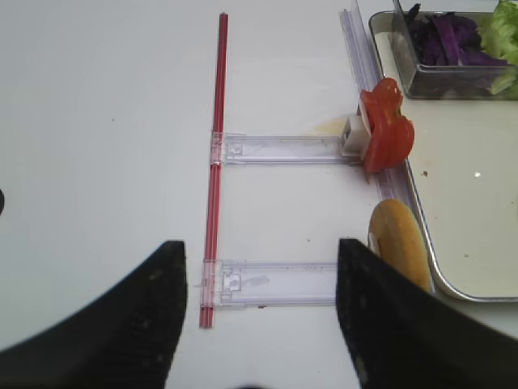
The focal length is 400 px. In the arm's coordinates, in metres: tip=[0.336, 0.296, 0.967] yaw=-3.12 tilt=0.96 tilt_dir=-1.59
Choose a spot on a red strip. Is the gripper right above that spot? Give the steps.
Red strip: at (214, 184)
Spot straight below the gripper: (246, 370)
Gap right in the picture: about -0.031 m
Gap up in the picture: about 0.163 m
Picture right, in the arm's axes = (cos(yaw), sin(yaw)) = (cos(-3.12), sin(-3.12)) = (-1.000, -0.022)
Picture up, in the arm's axes = (-sin(yaw), cos(yaw)) = (0.022, -1.000)
Move = gap right * picture right + gap up * picture up = -0.031 * (-1.000, -0.022) + 0.163 * (0.022, -1.000) = (0.035, -0.162) m
Target = tip + move = (0.336, 0.296) + (0.035, -0.162) = (0.371, 0.134) m
Length of the move = sqrt(0.035^2 + (-0.162)^2) = 0.166 m
Lined up (within 0.02 m)? 0.166 >= 0.02, so no
